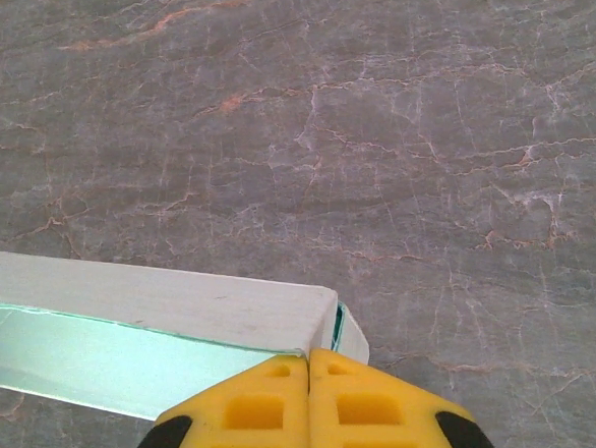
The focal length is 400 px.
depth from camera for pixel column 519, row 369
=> about 18.9 cm
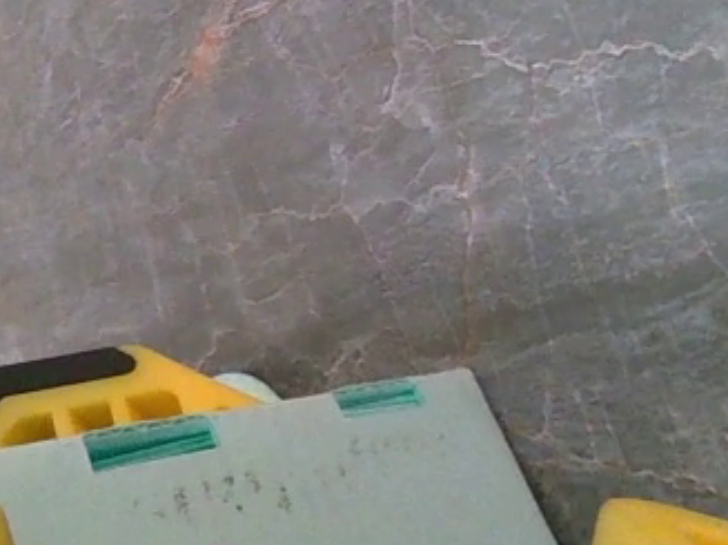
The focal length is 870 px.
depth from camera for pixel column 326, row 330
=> about 19.7 cm
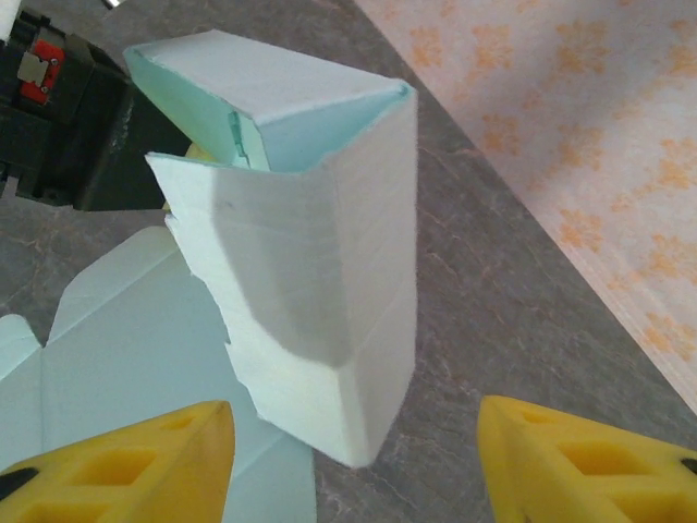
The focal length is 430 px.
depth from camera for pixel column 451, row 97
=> about 52.9 cm
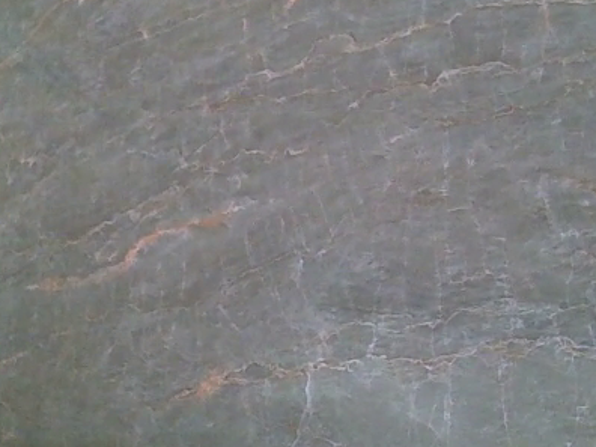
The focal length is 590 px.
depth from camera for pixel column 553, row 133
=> about 27.5 cm
